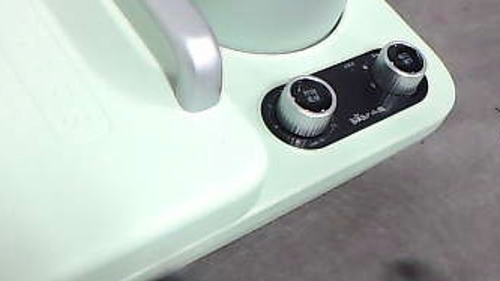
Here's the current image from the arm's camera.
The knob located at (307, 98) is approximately 3.3 centimetres in width.
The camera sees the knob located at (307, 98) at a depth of 40.9 centimetres.
